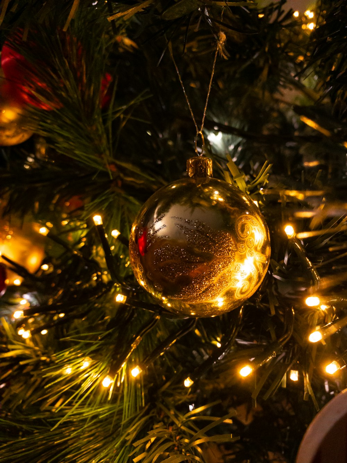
Guess how far the gold christmas bauble @ <200, 247> is from the lens. In cm, please. Answer in JSON. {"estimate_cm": 23.1}
camera to the gold hanging string @ <209, 90> distance pls
In cm, please. Answer in JSON. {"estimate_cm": 25.1}
camera to point <167, 261> distance pls
In cm, please. Answer in JSON. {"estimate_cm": 23.4}
Taking depth into account, what's the distance between point <167, 261> and the gold hanging string @ <209, 90>, in cm? Answer in JSON. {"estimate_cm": 9.1}
